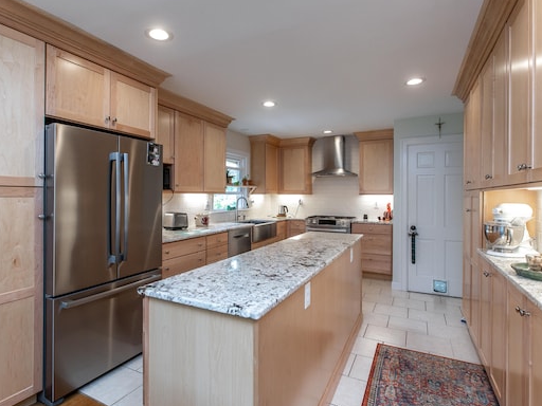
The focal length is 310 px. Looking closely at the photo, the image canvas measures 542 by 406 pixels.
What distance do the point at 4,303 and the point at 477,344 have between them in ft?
11.1

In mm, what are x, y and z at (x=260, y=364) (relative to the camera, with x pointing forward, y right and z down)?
(1137, -40, 579)

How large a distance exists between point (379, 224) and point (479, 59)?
9.86 feet

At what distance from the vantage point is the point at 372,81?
303 cm

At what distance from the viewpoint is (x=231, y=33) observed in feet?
6.84

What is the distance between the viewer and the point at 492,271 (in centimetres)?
215

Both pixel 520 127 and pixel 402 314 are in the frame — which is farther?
pixel 402 314

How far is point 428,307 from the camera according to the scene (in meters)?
3.98

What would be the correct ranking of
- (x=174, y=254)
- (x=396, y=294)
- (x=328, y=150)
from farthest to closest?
1. (x=328, y=150)
2. (x=396, y=294)
3. (x=174, y=254)

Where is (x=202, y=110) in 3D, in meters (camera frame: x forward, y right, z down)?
(3.82, -0.86, -1.15)

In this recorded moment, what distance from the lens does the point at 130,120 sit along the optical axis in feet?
8.28

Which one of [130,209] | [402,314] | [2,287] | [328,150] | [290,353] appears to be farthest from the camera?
[328,150]

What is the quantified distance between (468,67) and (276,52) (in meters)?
1.53

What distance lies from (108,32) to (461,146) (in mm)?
4264

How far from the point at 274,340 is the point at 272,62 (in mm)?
2149

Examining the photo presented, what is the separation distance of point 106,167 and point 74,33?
35.7 inches

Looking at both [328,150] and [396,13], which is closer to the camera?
[396,13]

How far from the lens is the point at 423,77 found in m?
2.97

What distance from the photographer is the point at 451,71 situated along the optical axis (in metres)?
2.83

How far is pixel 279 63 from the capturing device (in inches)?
102

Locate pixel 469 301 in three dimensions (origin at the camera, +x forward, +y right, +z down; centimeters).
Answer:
(302, 180, 90)

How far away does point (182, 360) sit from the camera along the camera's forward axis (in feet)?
4.09

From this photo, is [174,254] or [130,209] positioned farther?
[174,254]
